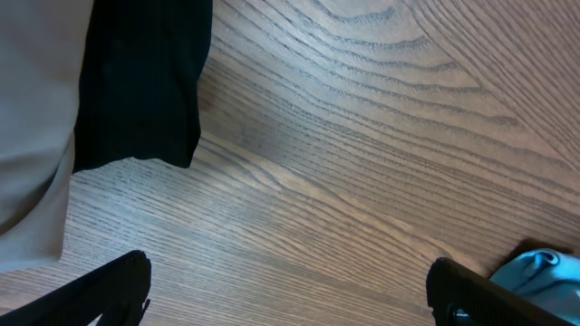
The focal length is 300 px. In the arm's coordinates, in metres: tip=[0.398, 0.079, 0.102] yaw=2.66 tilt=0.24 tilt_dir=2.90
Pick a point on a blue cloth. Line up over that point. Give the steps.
Blue cloth: pixel (540, 275)
Where the gripper would land: (251, 151)
Error right in the image ~ 0.271 m
Error up in the image ~ -0.141 m
Image right, in the arm's axes = (cos(yaw), sin(yaw)) = (cos(2.66), sin(2.66)) = (-0.886, 0.463)
Image up, in the arm's axes = (-sin(yaw), cos(yaw)) = (-0.463, -0.886)
Move = error right * image right + error up * image up = 0.271 * (-0.886, 0.463) + (-0.141) * (-0.463, -0.886) = (-0.175, 0.250) m
New position = tip + move = (0.398, 0.079) + (-0.175, 0.250) = (0.223, 0.329) m
Distance to move = sqrt((-0.175)**2 + 0.250**2) = 0.305 m
Lined up to begin with (within 0.02 m)? 0.305 >= 0.02, so no
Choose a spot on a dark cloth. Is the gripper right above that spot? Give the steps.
Dark cloth: pixel (148, 35)
Where the gripper would land: (251, 151)
Error right in the image ~ -0.040 m
Error up in the image ~ 0.070 m
Image right, in the arm's axes = (cos(yaw), sin(yaw)) = (cos(2.66), sin(2.66)) = (-0.886, 0.463)
Image up, in the arm's axes = (-sin(yaw), cos(yaw)) = (-0.463, -0.886)
Move = error right * image right + error up * image up = -0.040 * (-0.886, 0.463) + 0.070 * (-0.463, -0.886) = (0.003, -0.081) m
New position = tip + move = (0.398, 0.079) + (0.003, -0.081) = (0.401, -0.002) m
Distance to move = sqrt(0.003**2 + (-0.081)**2) = 0.081 m
Lined up (within 0.02 m)? 0.081 >= 0.02, so no
